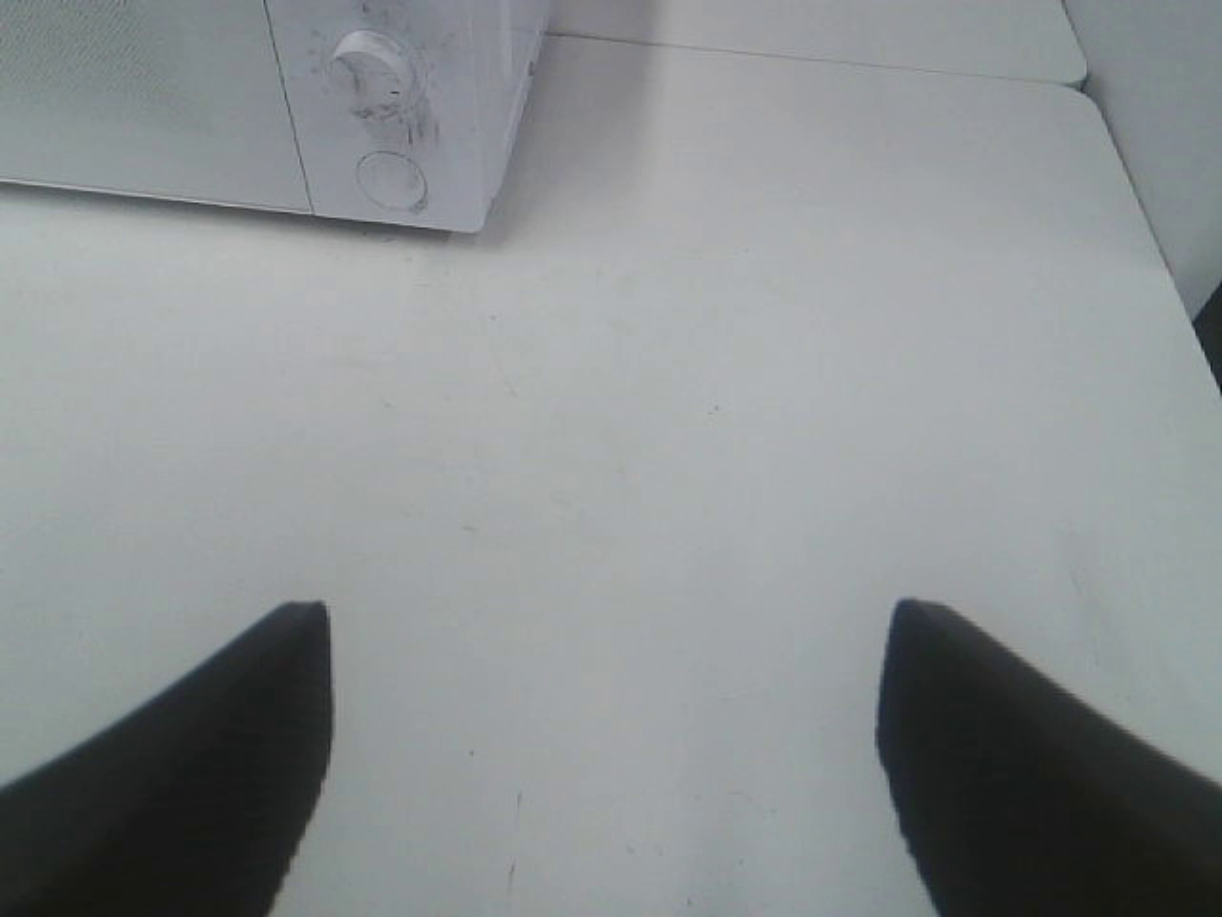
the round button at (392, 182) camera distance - 496 mm
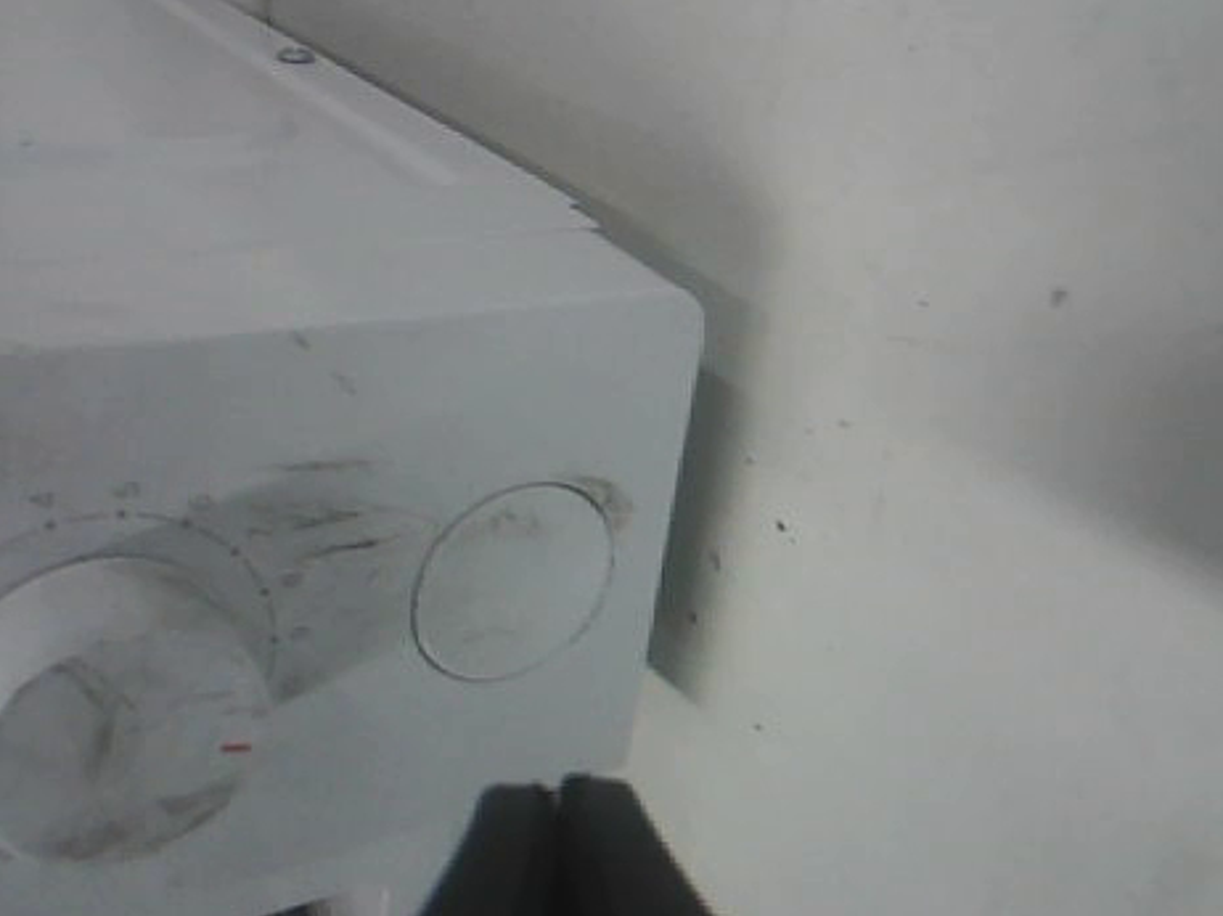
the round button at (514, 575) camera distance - 206 mm
